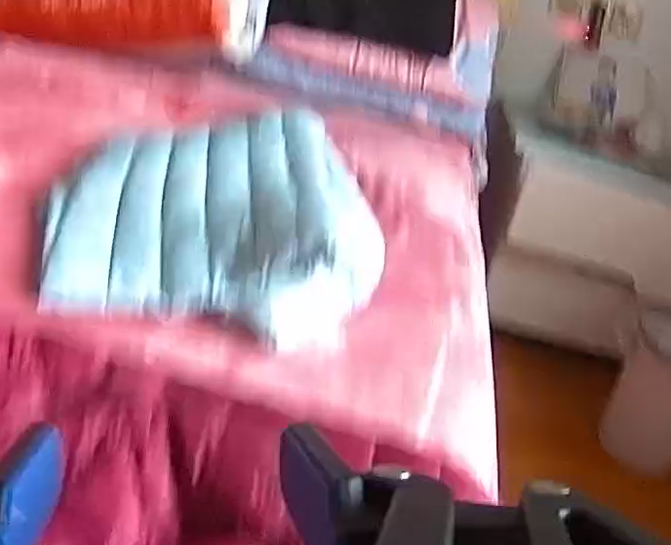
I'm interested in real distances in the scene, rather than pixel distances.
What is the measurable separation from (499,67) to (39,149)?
1.180m

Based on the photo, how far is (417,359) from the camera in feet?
2.053

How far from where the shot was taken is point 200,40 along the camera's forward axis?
3.871 feet

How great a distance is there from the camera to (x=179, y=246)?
2.058 feet

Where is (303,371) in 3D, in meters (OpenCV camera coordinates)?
(-0.024, 0.078, 0.575)

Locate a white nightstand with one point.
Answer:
(608,230)

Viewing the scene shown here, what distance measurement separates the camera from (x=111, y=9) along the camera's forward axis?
3.866 feet

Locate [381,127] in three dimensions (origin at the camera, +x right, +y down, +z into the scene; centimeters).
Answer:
(8.2, -24.2, 121.4)

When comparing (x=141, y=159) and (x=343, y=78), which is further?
(x=343, y=78)

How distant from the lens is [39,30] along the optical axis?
125.5cm

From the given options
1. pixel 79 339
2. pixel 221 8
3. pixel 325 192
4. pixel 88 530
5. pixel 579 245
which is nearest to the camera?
pixel 88 530

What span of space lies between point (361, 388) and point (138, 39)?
2.895 ft

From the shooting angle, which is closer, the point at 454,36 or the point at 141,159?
the point at 141,159

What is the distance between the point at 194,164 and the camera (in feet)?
2.410

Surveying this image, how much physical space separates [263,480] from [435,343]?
291 mm

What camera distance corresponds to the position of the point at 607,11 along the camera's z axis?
1.558 meters

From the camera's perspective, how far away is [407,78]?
1246mm

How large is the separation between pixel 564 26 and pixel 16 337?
1503mm
